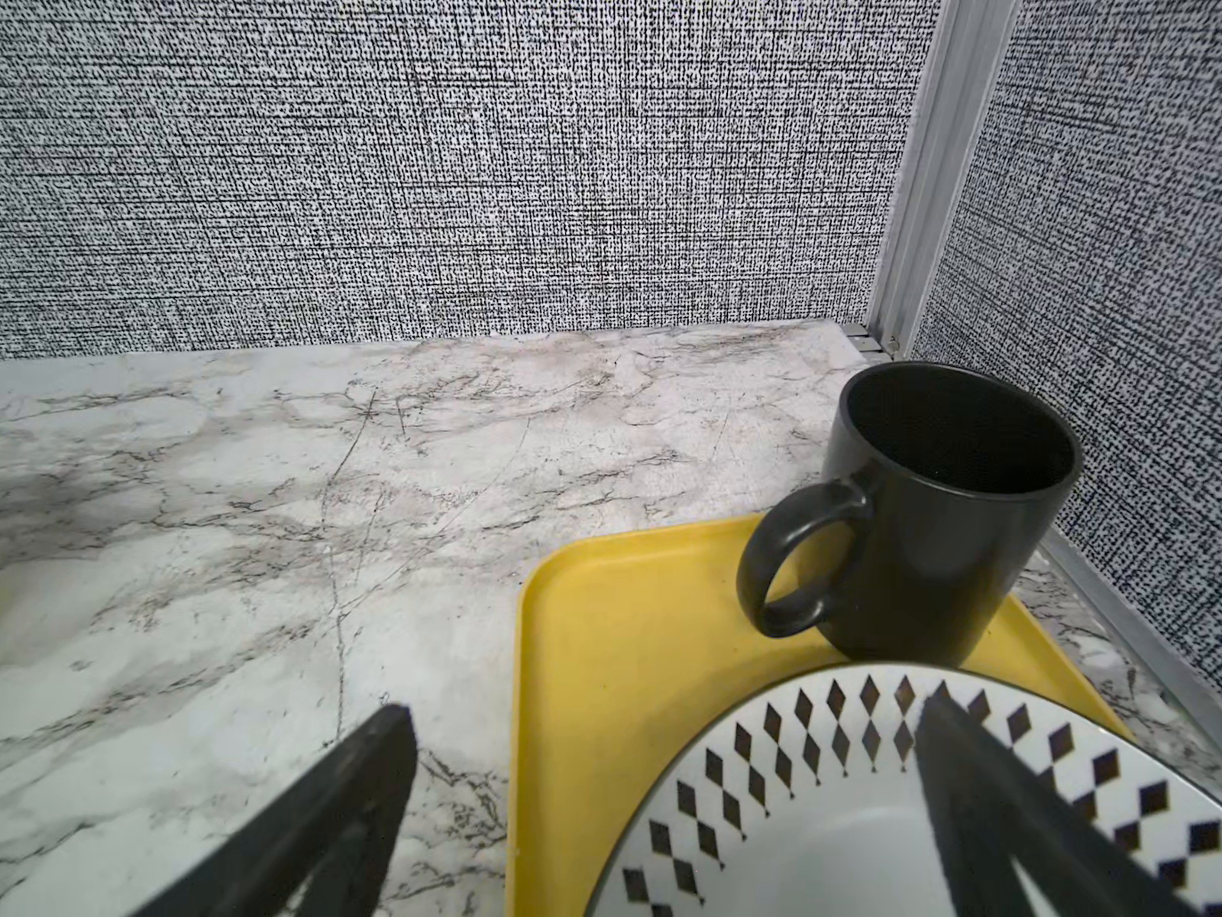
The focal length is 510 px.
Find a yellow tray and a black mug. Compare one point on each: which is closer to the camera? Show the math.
Yellow tray: at (625, 636), depth ≈ 22.7 cm
Black mug: at (940, 515), depth ≈ 16.8 cm
Compare the depths: 16.8 < 22.7
Closer to the camera: black mug
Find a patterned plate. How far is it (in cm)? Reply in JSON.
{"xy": [782, 794], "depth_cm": 16.8}
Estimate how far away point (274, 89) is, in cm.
35.9
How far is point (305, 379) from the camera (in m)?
0.40
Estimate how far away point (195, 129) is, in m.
0.36
